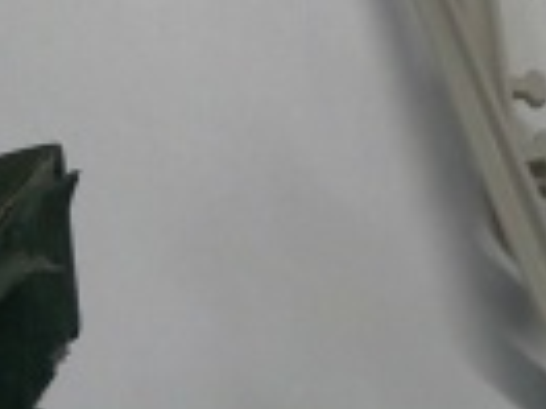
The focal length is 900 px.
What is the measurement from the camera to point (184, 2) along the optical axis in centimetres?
26.1

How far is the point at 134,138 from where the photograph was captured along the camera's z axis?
240 mm

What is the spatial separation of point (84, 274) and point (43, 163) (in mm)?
132

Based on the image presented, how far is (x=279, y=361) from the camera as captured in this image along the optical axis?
0.207 metres

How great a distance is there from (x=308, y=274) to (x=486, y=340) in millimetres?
44

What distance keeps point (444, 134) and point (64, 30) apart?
0.113m

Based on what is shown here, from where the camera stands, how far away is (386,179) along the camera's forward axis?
22.7cm

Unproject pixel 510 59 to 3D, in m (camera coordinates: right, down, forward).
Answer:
(0.066, -0.040, 0.241)

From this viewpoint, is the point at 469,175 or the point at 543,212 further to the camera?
the point at 469,175

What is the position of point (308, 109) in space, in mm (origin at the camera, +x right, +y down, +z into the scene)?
(10, -26, 239)

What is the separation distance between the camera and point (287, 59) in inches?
9.77

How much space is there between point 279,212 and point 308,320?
0.030 metres

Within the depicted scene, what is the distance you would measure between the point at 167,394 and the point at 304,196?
59 mm

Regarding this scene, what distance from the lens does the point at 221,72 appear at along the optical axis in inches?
9.76

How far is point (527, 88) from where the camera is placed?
0.219 meters

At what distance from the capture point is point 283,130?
0.237 meters

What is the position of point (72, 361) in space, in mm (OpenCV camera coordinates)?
(-45, 36, 211)

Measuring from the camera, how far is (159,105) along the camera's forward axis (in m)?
0.245

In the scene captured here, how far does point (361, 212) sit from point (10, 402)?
14.8 centimetres
